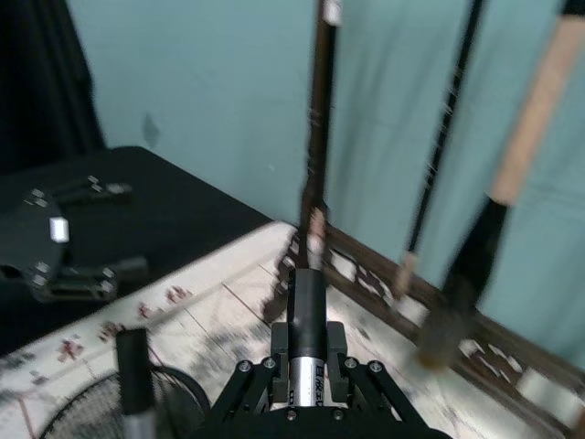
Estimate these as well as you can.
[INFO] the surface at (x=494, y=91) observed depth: 38 centimeters
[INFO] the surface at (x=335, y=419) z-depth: 11 centimeters
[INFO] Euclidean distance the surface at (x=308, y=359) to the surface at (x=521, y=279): 37 centimeters
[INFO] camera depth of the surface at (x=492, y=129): 40 centimeters
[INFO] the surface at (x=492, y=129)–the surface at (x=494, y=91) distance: 4 centimeters
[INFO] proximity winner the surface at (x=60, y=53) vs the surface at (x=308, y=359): The surface at (x=308, y=359)
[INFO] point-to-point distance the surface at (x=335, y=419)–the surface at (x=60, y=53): 107 centimeters
